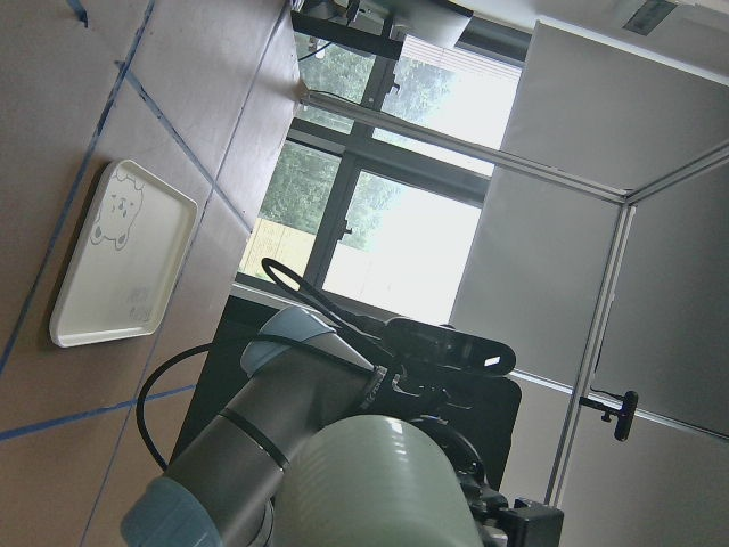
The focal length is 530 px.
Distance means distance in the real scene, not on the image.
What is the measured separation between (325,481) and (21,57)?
397 millimetres

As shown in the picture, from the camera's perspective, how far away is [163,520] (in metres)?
0.388

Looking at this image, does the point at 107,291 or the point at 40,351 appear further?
the point at 107,291

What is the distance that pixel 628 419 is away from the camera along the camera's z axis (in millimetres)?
1275

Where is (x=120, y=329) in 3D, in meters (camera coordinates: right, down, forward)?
(-0.346, 0.075, 0.749)

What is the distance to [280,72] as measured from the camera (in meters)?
1.157

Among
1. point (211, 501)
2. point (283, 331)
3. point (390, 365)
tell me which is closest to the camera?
point (211, 501)

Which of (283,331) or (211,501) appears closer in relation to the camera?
(211,501)

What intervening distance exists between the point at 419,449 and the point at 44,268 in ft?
1.440

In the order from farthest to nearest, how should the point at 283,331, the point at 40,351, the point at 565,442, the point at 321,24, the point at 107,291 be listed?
the point at 565,442 > the point at 321,24 > the point at 107,291 > the point at 40,351 > the point at 283,331

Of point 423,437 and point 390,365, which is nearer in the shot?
point 423,437

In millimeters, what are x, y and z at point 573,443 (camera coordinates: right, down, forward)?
(522, 419, 1327)

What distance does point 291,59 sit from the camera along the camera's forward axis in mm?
1213

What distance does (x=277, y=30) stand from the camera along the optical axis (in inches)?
40.72

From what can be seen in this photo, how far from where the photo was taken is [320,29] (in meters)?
1.163

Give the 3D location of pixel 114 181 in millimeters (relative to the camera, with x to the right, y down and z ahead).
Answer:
(-286, -108, 605)

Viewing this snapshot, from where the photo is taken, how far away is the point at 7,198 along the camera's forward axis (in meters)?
0.445

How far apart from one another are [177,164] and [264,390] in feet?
1.448

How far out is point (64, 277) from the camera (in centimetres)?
56.8

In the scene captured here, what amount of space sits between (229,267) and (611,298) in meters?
0.967

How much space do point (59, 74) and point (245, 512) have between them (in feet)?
1.315

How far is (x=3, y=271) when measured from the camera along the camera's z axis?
469 millimetres

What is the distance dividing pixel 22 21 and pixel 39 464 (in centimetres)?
50.4
